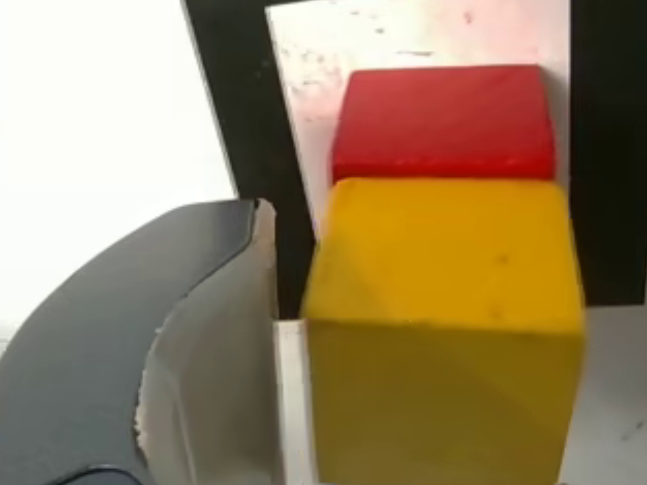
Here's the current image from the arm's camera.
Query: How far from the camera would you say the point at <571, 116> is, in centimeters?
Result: It's 18 centimeters away.
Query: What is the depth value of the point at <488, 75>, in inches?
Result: Roughly 7 inches.
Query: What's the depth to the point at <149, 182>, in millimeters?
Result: Depth: 206 millimeters.
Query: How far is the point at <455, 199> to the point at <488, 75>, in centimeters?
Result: They're about 5 centimeters apart.
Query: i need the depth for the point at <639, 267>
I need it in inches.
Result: Roughly 8 inches.
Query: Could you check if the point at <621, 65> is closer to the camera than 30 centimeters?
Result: Yes.
